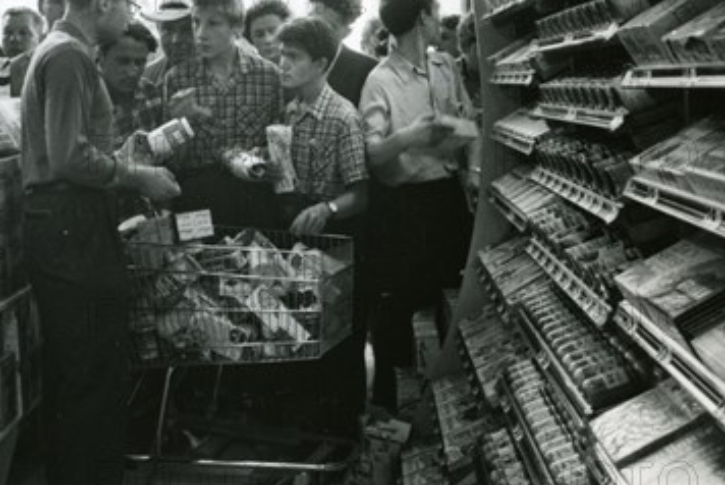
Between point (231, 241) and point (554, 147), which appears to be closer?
point (554, 147)

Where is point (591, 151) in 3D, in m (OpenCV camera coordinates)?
(0.57, -0.23, 2.77)

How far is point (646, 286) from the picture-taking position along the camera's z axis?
2.07m

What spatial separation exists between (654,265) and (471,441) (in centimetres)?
171

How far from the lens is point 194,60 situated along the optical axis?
4610mm

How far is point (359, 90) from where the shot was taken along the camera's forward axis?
17.1ft

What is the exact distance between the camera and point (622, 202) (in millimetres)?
2397

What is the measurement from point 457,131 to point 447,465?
4.64 ft

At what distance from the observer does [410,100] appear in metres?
4.62

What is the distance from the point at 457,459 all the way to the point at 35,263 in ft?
5.09

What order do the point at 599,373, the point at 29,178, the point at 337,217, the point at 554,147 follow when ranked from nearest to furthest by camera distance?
the point at 599,373 → the point at 554,147 → the point at 29,178 → the point at 337,217

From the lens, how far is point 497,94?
13.8 ft

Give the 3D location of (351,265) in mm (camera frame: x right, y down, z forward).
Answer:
(-44, 89, 4179)

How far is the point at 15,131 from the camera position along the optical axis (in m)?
4.45

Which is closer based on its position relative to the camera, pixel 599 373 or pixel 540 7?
pixel 599 373

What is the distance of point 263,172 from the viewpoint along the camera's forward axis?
173 inches

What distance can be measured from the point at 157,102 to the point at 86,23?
1130mm

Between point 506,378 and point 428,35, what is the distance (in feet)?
6.04

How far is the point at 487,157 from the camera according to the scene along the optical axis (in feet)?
14.1

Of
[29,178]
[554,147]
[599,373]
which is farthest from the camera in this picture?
[29,178]

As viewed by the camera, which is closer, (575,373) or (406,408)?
(575,373)

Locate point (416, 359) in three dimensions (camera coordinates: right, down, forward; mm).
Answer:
(256, 560, 5258)

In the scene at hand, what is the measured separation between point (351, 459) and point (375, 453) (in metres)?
0.18
